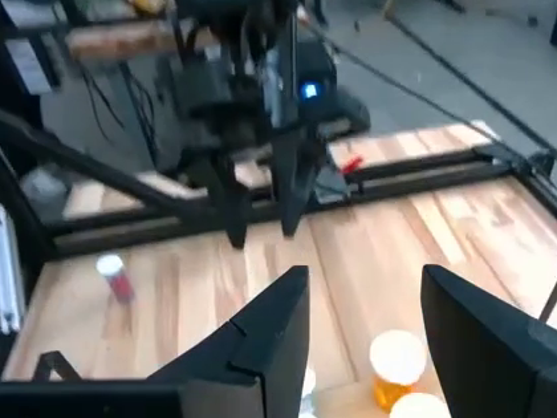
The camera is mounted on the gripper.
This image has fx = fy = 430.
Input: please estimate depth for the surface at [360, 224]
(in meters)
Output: 0.621 m
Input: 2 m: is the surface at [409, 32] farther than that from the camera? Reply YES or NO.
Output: YES
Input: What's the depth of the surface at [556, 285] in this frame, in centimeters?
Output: 35.2 cm
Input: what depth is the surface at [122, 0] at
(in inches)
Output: 59.9 in
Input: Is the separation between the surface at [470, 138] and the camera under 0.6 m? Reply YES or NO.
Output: NO
